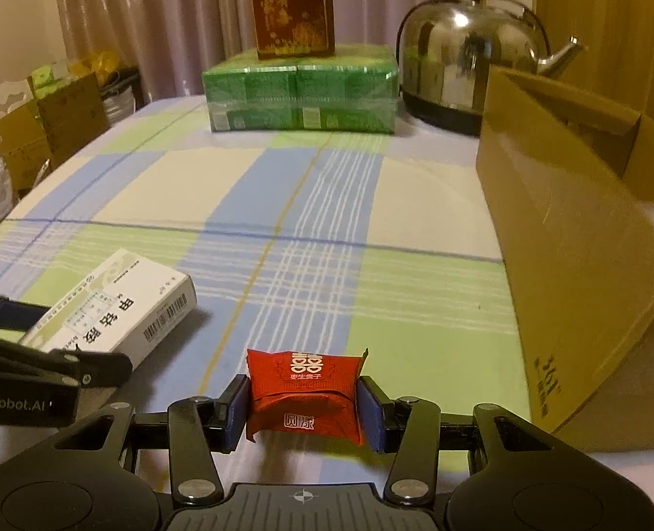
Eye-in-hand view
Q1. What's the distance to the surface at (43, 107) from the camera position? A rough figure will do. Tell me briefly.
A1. The surface at (43, 107) sits about 31 in away.

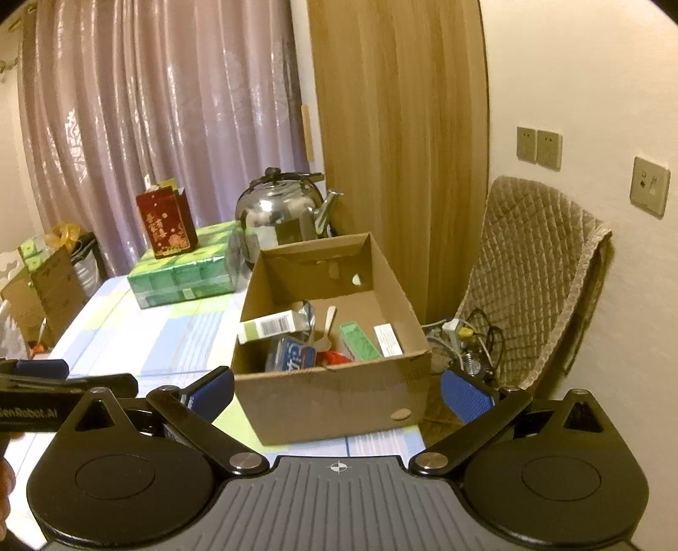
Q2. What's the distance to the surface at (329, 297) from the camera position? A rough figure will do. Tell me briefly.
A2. The surface at (329, 297) sits about 25 in away.

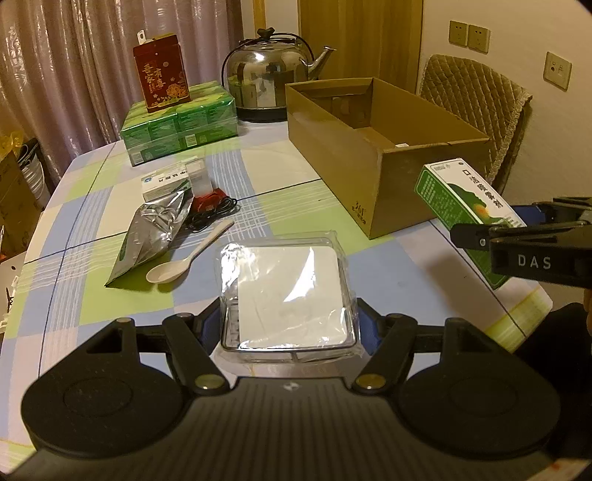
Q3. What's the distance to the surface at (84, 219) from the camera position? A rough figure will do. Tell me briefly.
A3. The surface at (84, 219) sits about 17 in away.

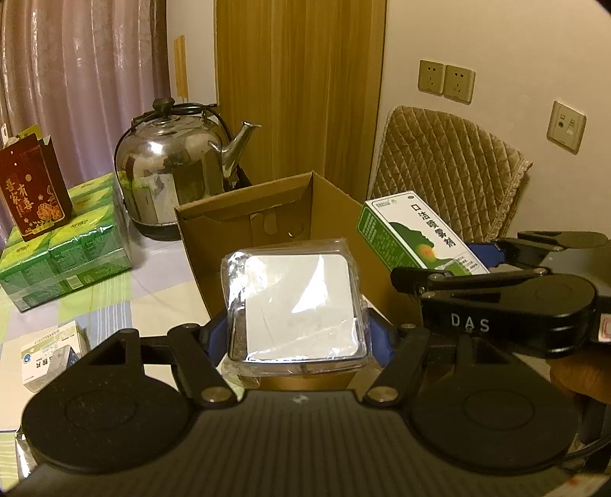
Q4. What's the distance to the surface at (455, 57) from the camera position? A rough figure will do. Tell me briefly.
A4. The surface at (455, 57) sits about 20 in away.

